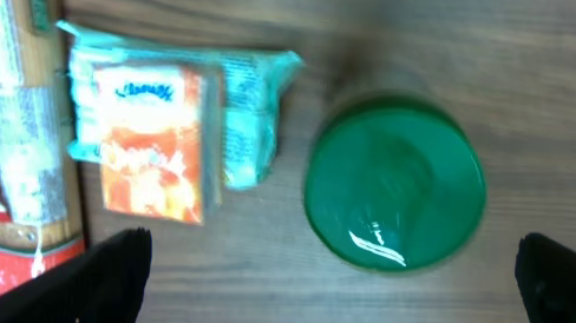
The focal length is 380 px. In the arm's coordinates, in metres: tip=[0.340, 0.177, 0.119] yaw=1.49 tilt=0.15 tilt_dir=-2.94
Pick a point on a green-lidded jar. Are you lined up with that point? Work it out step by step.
Green-lidded jar: pixel (394, 184)
Going straight down, the gripper lands at: (340, 177)
Offset right in the picture ≈ 0.019 m
Offset up in the picture ≈ -0.001 m
Picture right, in the arm's axes = (cos(yaw), sin(yaw)) = (cos(1.49), sin(1.49)) = (0.081, 0.997)
Picture up, in the arm's axes = (-sin(yaw), cos(yaw)) = (-0.997, 0.081)
Move = offset right * picture right + offset up * picture up = 0.019 * (0.081, 0.997) + (-0.001) * (-0.997, 0.081) = (0.003, 0.019) m
Goal = tip + move = (0.340, 0.177) + (0.003, 0.019) = (0.343, 0.196) m
Length of the move = sqrt(0.003^2 + 0.019^2) = 0.019 m
Lined up (within 0.02 m)? 0.019 < 0.02, so yes
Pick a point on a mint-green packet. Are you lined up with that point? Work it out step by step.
Mint-green packet: pixel (259, 70)
Going straight down, the gripper lands at: (340, 177)
Offset right in the picture ≈ -0.042 m
Offset up in the picture ≈ 0.026 m
Picture right, in the arm's axes = (cos(yaw), sin(yaw)) = (cos(1.49), sin(1.49)) = (0.081, 0.997)
Picture up, in the arm's axes = (-sin(yaw), cos(yaw)) = (-0.997, 0.081)
Move = offset right * picture right + offset up * picture up = -0.042 * (0.081, 0.997) + 0.026 * (-0.997, 0.081) = (-0.029, -0.040) m
Goal = tip + move = (0.340, 0.177) + (-0.029, -0.040) = (0.311, 0.137) m
Length of the move = sqrt((-0.029)^2 + (-0.040)^2) = 0.049 m
Lined up (within 0.02 m)? 0.049 >= 0.02, so no
